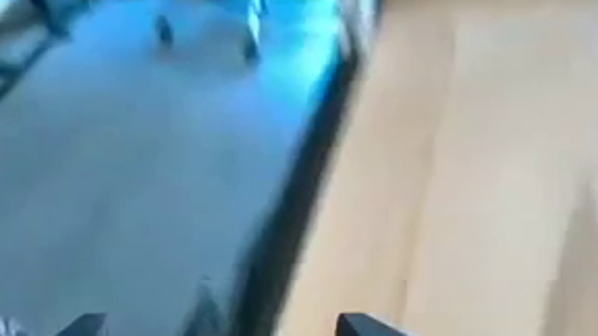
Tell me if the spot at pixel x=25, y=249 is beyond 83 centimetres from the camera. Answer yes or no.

Yes

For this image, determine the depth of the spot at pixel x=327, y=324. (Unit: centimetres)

29.6

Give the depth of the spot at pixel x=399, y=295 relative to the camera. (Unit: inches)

12.0

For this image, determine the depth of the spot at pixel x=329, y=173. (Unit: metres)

0.379

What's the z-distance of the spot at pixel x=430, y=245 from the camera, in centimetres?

32.6

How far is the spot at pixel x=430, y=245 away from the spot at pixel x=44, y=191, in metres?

1.590

